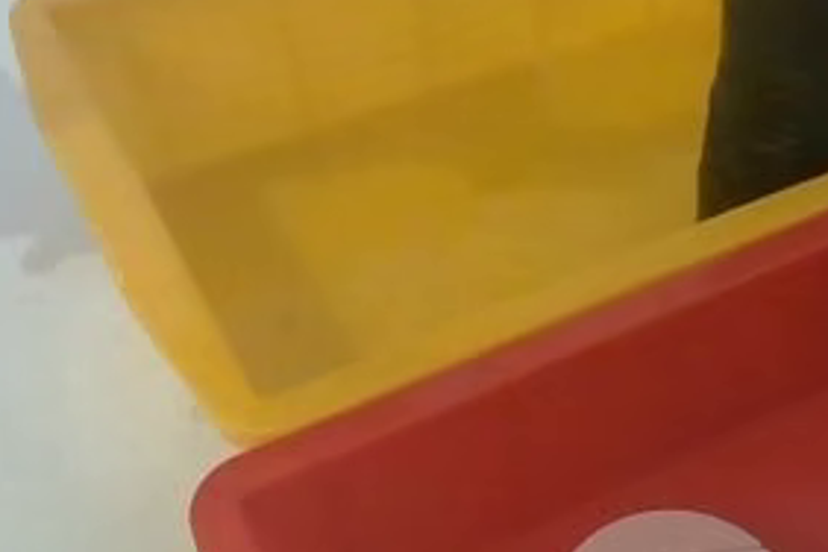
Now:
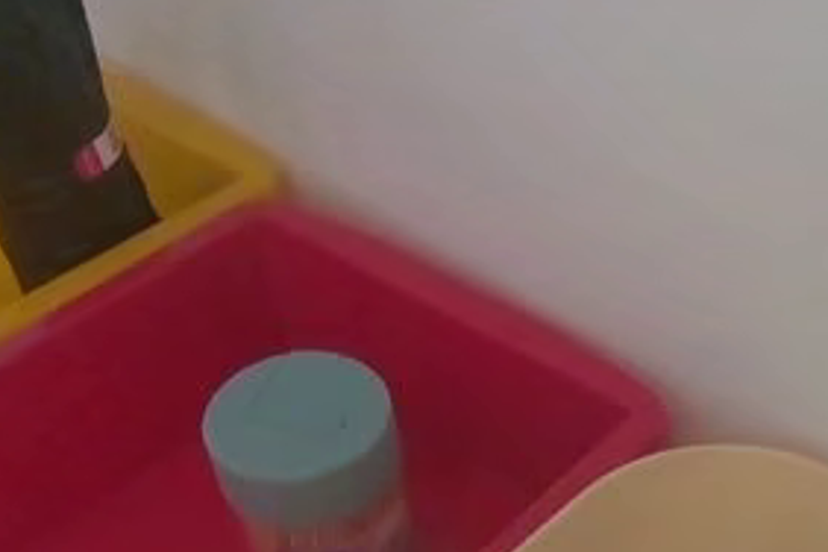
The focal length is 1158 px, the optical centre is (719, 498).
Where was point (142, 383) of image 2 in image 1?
[815, 329]
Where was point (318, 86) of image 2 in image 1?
out of view
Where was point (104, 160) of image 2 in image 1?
out of view
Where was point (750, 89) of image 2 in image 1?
out of view
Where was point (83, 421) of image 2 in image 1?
[749, 358]
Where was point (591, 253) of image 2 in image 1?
out of view
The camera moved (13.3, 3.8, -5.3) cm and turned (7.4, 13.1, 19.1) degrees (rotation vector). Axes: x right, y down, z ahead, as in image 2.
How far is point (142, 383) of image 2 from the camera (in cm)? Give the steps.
Match in image 1: (815, 329)
Lens distortion: small
Without the rotation = (815, 329) rotated by (-7.4, -13.1, -19.1) degrees = (518, 499)
Disparity in x = 518 - 142 = 376 px
Pixels from centre = 518 - 719 = -201 px
Depth = (focal length * move right - pixels from centre * move ahead) / disparity = (1158 * 13.3 - (-201) * (-5.3)) / 376 = (15401.4 - 1065.3) / 376 = 14336.1 / 376 = 38.1 cm
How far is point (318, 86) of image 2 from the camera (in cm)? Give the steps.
Match in image 1: out of view, so can't triangulate
Depth ~ 38.0 cm
